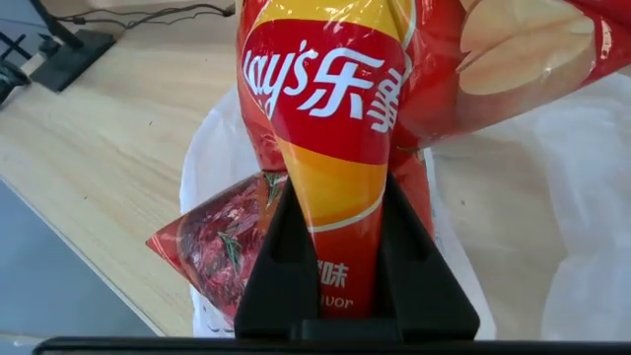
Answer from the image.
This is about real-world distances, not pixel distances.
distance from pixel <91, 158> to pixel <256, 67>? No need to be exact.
53cm
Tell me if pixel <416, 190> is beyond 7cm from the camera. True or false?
true
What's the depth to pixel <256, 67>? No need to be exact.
9cm
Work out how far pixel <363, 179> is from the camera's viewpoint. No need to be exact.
7cm
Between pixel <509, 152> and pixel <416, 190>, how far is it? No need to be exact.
21cm
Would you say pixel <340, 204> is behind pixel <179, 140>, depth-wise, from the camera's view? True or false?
false
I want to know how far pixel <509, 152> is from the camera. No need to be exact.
28cm
